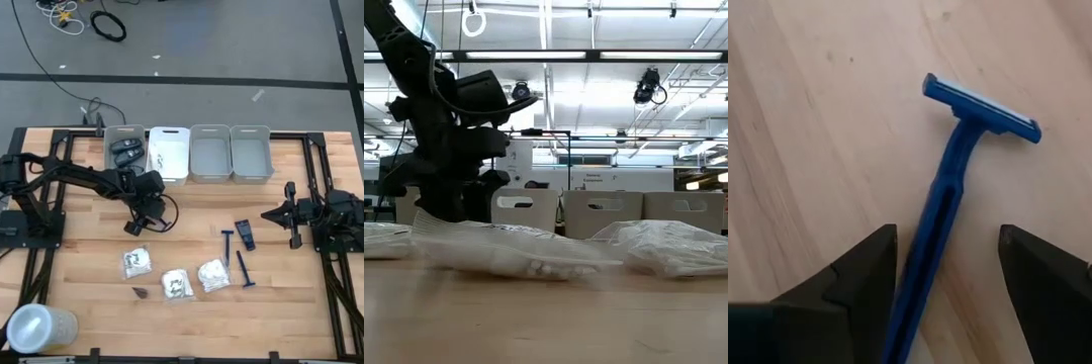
Prompt: How big is the gap between the gripper tips and the blue razor seen at x=950, y=192? Measure in centimeters.
Response: About 1.7 centimetres

